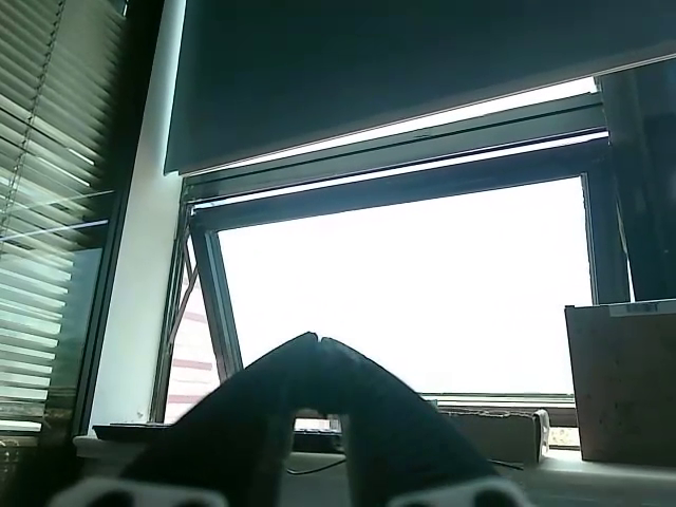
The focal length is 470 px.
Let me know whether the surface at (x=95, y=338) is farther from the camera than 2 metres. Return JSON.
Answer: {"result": false}
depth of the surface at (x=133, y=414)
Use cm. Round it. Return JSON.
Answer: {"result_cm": 85}
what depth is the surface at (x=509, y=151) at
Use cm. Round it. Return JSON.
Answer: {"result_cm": 82}
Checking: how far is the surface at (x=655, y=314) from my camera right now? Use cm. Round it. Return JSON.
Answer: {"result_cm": 56}
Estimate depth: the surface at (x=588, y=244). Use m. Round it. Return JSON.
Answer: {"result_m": 0.83}
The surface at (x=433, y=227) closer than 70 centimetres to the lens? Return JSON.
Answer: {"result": false}
